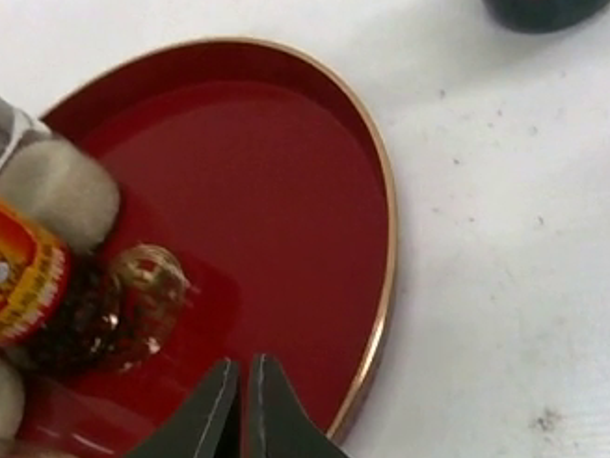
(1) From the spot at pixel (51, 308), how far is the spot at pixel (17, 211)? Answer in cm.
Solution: about 4.6 centimetres
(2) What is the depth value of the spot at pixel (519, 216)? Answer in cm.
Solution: about 29.7 centimetres
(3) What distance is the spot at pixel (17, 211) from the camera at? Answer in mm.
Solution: about 326 millimetres
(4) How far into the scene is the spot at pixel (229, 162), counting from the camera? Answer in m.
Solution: about 0.382 metres
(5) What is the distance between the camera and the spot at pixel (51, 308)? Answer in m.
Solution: about 0.321 metres
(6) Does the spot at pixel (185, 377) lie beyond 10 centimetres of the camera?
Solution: yes
